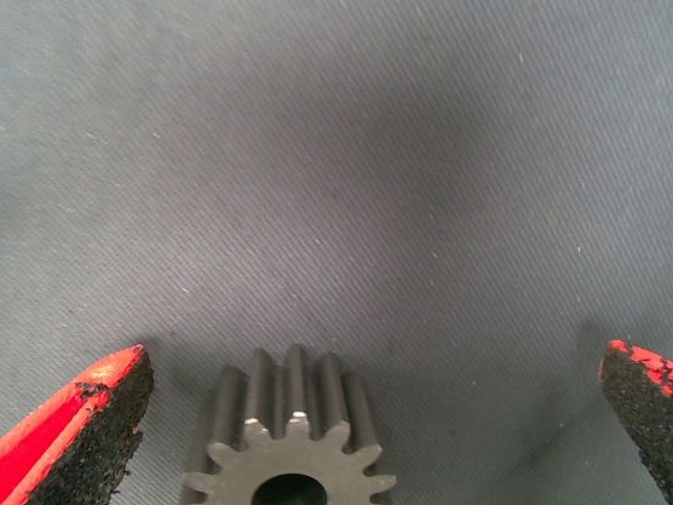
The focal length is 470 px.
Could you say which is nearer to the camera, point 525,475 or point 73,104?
point 73,104

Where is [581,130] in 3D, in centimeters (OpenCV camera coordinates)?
(5.4, -2.7, 10.0)

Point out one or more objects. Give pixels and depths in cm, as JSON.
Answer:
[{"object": "smaller gear", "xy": [289, 452], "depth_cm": 8.8}]

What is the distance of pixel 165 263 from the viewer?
10.0cm

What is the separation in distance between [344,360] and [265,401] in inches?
1.01

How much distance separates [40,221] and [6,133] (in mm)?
18

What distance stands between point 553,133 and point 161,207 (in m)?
0.09

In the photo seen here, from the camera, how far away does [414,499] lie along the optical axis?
5.14 inches

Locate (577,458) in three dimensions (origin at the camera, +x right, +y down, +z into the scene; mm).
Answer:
(68, 58, 131)

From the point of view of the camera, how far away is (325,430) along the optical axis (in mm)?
88

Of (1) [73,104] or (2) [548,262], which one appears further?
(2) [548,262]

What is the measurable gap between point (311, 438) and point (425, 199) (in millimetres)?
54

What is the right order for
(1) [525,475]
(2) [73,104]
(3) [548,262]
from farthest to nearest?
(1) [525,475]
(3) [548,262]
(2) [73,104]

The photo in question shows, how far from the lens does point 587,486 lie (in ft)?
0.44

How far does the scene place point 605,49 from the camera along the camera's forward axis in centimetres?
9.5

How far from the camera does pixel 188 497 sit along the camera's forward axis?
0.09 meters

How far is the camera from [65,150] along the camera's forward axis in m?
0.09

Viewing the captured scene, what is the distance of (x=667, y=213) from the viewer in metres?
0.11
